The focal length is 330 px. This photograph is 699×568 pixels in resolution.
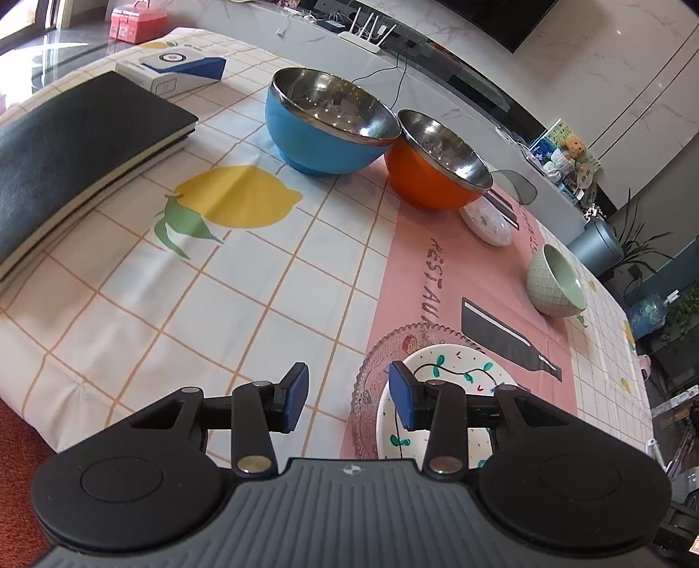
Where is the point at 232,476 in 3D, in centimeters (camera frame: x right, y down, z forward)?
(-2.4, 3.8, 5.6)

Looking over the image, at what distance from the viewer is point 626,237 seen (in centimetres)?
144.2

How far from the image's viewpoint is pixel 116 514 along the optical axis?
0.036m

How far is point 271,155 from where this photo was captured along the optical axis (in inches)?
10.64

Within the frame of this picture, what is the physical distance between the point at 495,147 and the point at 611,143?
30.89 inches

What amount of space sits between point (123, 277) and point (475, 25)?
1585 millimetres

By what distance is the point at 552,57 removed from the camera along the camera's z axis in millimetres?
1024

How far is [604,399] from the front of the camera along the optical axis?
34.7cm

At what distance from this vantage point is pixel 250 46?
0.413 meters

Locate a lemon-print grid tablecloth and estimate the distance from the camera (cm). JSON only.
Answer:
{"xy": [245, 279], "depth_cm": 19.6}

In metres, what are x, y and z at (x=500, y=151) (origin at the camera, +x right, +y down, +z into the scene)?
(0.690, -0.649, 1.293)

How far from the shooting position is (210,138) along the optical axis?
249 mm

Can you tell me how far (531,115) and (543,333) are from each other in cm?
153.4

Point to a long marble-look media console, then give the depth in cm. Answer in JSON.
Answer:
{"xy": [437, 74], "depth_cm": 130.8}

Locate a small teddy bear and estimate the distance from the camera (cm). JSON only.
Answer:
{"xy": [574, 146], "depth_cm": 125.3}

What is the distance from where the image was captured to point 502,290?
1.093ft

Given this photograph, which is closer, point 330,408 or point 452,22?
point 330,408

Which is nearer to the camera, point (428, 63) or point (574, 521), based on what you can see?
point (574, 521)

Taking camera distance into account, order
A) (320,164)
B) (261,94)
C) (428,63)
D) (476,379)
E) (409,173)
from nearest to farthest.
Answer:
(476,379) < (320,164) < (409,173) < (261,94) < (428,63)

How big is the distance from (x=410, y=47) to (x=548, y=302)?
1.482 metres
